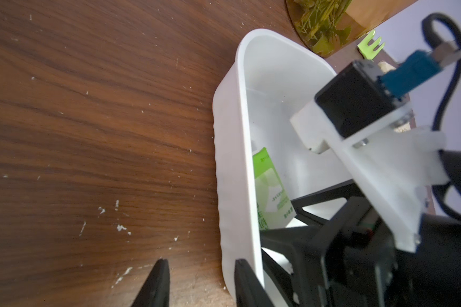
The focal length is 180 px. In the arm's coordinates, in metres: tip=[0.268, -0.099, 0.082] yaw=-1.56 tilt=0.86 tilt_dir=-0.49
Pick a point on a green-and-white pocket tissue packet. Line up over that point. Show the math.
Green-and-white pocket tissue packet: at (276, 211)
Where the gripper would land: (168, 244)
Offset right in the image ≈ 0.092 m
Offset up in the image ≈ 0.025 m
Image right, in the arm's axes = (cos(yaw), sin(yaw)) = (cos(-1.56), sin(-1.56)) = (0.011, -1.000)
Image up, in the arm's axes = (-sin(yaw), cos(yaw)) = (1.000, 0.011)
Move = offset right · image right + offset up · image up = 0.092 · (0.011, -1.000) + 0.025 · (1.000, 0.011) = (0.026, -0.092) m
Target = tip + move = (0.268, -0.099) + (0.026, -0.092) = (0.294, -0.191) m
Distance to move = √(0.026² + (-0.092)²) = 0.096 m
Already lined up (within 0.02 m)? 0.096 ≥ 0.02, so no
